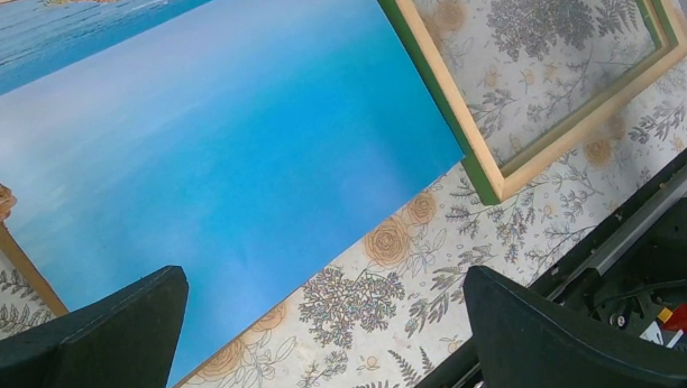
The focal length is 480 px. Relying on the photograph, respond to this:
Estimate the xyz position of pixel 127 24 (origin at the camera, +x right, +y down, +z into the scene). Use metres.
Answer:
(-0.136, -0.107, 0.303)

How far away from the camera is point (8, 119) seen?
0.268 meters

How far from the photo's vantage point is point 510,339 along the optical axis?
0.366 feet

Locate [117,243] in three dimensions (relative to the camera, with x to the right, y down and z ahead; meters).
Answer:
(-0.135, 0.030, 0.283)

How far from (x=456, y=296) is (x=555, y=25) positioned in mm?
288

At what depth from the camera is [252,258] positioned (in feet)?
1.044

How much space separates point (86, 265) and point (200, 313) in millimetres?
72

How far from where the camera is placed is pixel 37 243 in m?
0.265

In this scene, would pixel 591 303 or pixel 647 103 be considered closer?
pixel 591 303

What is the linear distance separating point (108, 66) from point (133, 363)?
242mm

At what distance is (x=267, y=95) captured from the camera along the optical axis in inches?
13.27

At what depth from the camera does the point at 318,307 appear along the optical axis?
1.111 feet

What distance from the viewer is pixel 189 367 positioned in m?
0.291

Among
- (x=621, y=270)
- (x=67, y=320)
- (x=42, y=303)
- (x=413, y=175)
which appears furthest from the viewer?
(x=621, y=270)

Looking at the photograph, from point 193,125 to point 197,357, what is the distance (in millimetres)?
147

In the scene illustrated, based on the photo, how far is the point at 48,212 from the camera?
270 millimetres

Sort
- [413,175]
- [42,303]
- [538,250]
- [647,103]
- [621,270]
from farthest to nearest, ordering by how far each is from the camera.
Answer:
[647,103]
[621,270]
[538,250]
[413,175]
[42,303]

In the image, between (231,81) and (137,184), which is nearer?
(137,184)

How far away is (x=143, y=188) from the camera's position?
11.57 inches

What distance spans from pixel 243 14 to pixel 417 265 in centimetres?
22.5

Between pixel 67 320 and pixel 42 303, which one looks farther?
pixel 42 303

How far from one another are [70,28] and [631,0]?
0.550 meters

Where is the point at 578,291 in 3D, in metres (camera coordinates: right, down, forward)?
(0.217, 0.090, 0.444)
